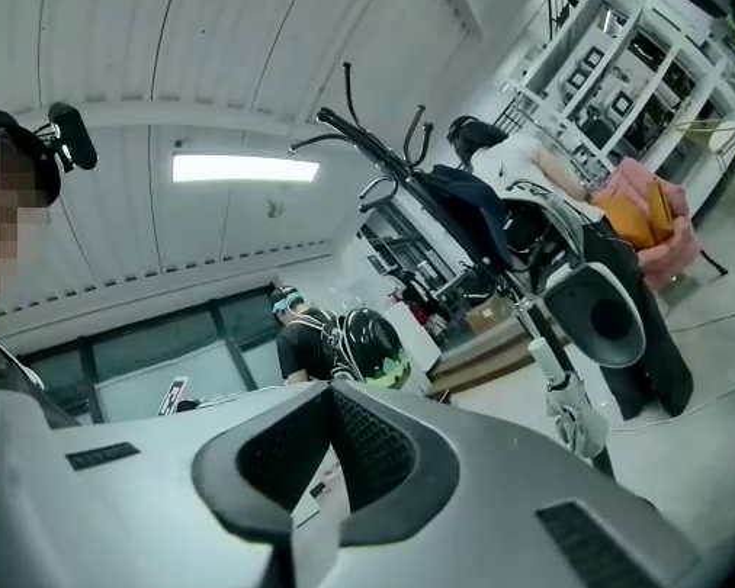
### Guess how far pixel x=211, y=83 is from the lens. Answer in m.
0.803

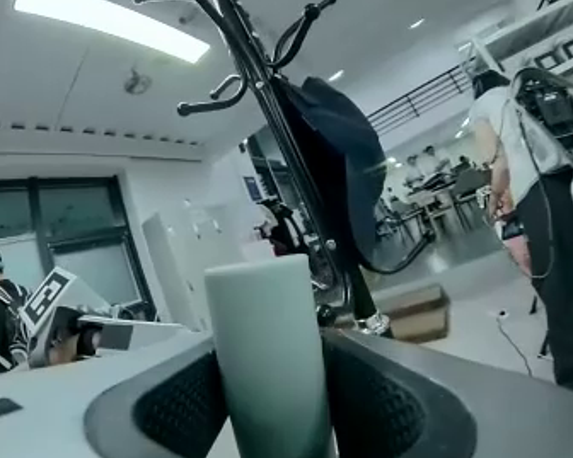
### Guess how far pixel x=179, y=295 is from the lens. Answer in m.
2.242

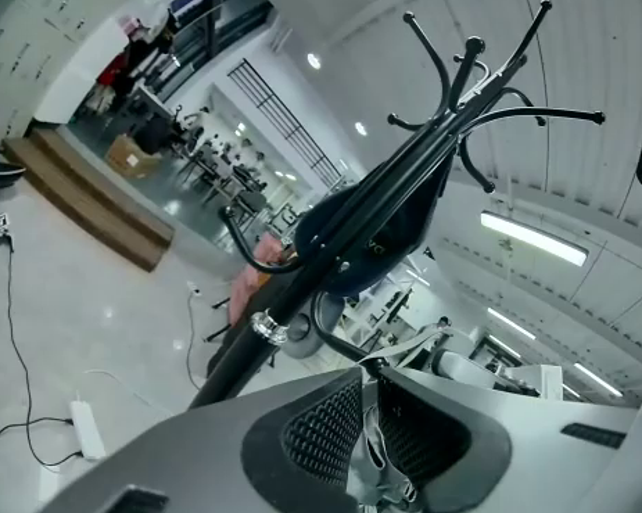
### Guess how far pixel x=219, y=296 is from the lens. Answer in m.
2.142

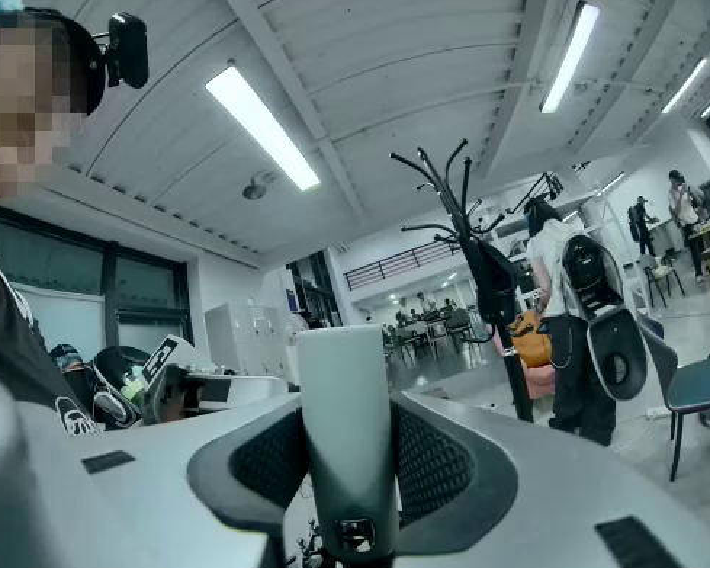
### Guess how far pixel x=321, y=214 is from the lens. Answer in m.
2.933

